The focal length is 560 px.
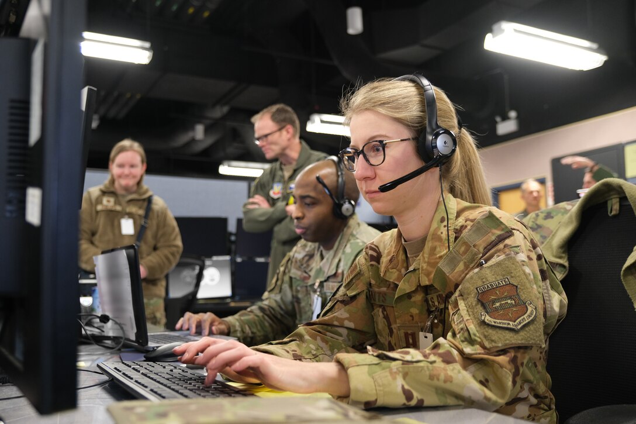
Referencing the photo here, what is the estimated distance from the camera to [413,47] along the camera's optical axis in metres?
5.95

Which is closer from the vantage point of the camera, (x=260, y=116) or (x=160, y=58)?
(x=260, y=116)

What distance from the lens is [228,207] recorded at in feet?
26.0

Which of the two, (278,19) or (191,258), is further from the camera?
(278,19)

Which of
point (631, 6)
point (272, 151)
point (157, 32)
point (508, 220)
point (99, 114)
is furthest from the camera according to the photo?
point (99, 114)

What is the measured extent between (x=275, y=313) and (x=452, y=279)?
1102 mm

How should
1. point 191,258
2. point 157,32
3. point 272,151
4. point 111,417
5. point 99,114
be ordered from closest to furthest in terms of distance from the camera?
1. point 111,417
2. point 272,151
3. point 191,258
4. point 157,32
5. point 99,114

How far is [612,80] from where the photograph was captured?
5602 millimetres

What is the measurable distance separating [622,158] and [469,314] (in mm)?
5352

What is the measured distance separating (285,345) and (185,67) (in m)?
5.83

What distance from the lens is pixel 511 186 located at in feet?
22.2

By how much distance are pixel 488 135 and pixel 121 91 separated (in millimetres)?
4667

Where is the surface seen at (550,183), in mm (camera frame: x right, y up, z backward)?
(2586, 319, -6199)

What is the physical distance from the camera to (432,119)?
1.09 meters

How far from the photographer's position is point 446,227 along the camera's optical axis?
1.03 metres

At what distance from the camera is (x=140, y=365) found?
1015 mm

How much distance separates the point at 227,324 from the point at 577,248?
3.54 feet

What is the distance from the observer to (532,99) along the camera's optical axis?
6512 millimetres

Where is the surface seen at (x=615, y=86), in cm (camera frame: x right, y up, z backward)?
(297, 125, -557)

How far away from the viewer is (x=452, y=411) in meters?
0.74

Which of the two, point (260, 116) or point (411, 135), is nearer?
point (411, 135)

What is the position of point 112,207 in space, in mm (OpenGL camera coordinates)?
(-1106, 25, -2998)

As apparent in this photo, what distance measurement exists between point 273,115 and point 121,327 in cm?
172
